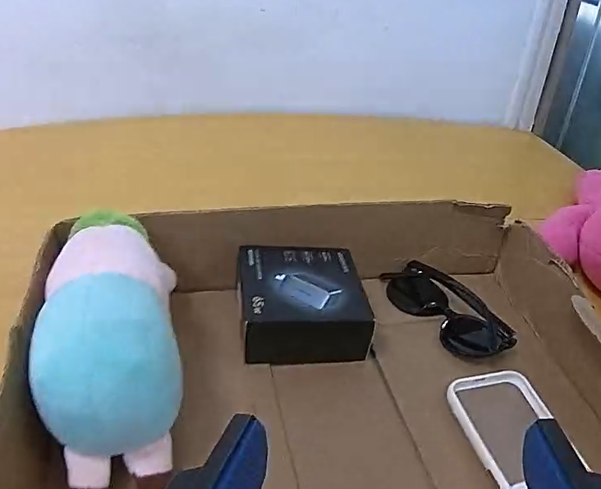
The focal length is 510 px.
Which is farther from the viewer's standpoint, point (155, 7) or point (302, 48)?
point (302, 48)

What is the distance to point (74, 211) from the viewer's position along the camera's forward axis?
55.4cm

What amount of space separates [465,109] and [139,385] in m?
0.91

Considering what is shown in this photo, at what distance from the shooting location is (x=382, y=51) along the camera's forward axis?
0.87 m

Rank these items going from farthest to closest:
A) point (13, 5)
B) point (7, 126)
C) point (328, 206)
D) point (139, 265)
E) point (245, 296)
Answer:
point (7, 126) > point (13, 5) > point (328, 206) > point (245, 296) > point (139, 265)

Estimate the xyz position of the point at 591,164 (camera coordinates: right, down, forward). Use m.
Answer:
(0.607, -0.182, 0.934)

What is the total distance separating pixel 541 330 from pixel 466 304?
7.6 cm

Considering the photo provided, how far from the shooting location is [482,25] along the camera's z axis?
87.5 centimetres

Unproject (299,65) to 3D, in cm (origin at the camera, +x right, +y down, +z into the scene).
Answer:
(-1.1, -31.6, 85.7)

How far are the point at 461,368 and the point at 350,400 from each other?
99 millimetres

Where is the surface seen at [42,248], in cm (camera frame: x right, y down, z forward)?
(-19.8, -0.1, 34.9)

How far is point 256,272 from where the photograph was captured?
39.5 cm

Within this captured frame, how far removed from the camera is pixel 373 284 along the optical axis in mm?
468

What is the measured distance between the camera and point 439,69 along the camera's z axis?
912 mm

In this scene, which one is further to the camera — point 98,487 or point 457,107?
point 457,107

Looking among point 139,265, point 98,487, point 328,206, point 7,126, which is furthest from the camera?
point 7,126

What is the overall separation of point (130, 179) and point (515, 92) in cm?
78.6

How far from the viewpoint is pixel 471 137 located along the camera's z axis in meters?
0.91

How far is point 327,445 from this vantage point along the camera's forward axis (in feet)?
1.04

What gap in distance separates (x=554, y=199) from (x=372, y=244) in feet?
1.37

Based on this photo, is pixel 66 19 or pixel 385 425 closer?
pixel 385 425

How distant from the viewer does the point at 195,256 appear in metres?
0.43

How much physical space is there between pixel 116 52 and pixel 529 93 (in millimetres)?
820
